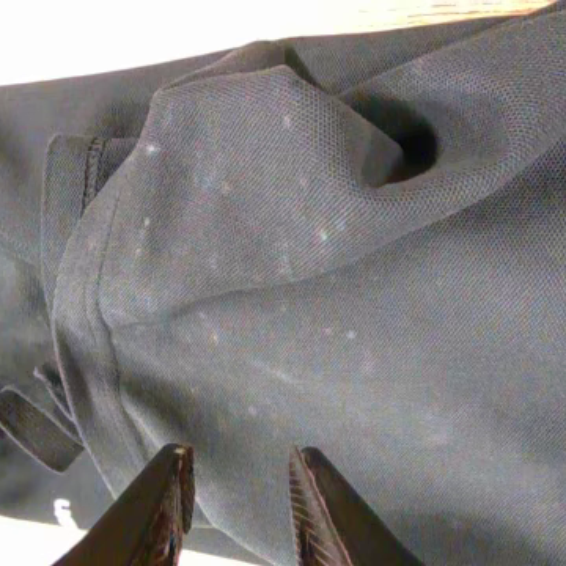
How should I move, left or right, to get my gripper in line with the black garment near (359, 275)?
Measured against the claw, the black garment near (359, 275) lies right.
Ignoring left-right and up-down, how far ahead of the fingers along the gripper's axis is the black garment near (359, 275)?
For the fingertips to be even with the black garment near (359, 275), the arm must advance 7.2 centimetres.
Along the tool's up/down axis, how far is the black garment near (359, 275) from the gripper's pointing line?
For the arm to point straight at the black garment near (359, 275), its up/down shift in the gripper's own frame is 0.7 centimetres up.
